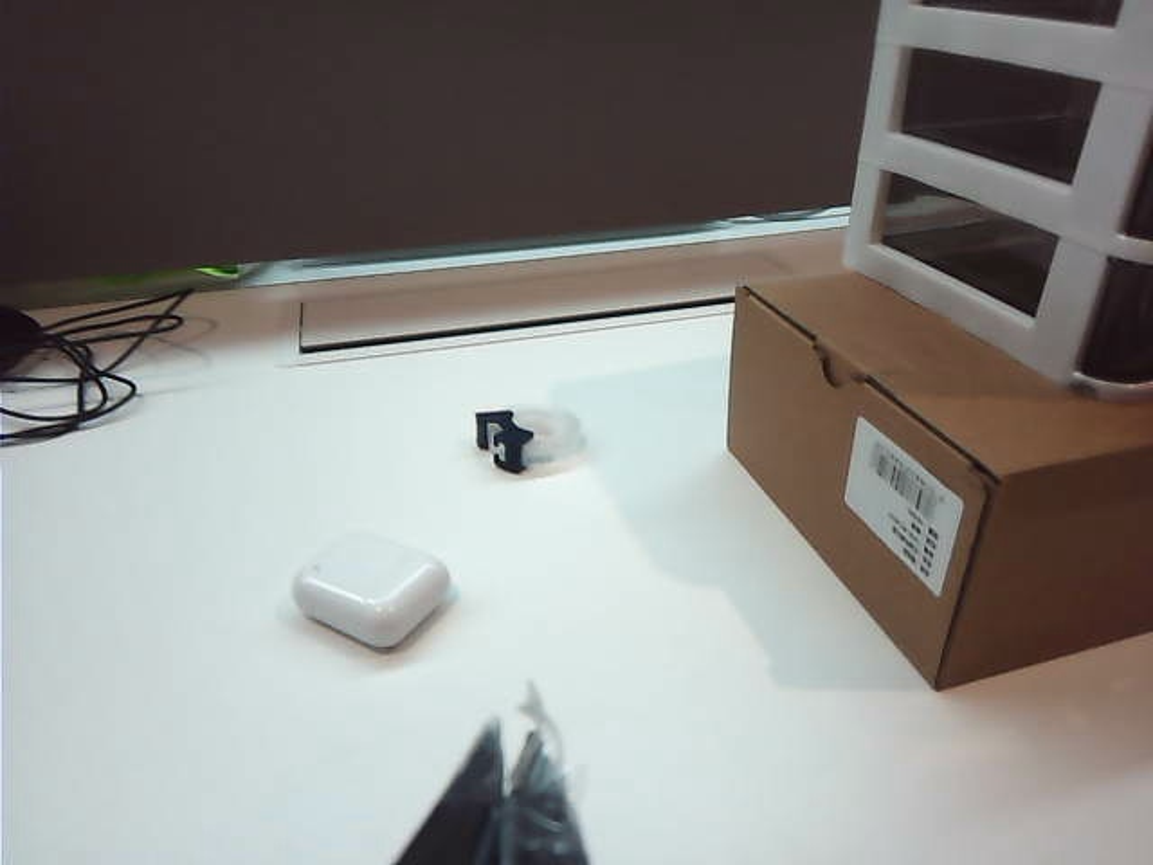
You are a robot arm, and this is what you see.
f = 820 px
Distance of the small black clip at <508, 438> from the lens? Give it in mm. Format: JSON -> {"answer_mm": 407}
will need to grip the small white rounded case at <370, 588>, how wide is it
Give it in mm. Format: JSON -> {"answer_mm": 53}
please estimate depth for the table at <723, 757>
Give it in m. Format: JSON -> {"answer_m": 0.267}
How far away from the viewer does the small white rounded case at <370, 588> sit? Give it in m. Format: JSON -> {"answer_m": 0.311}
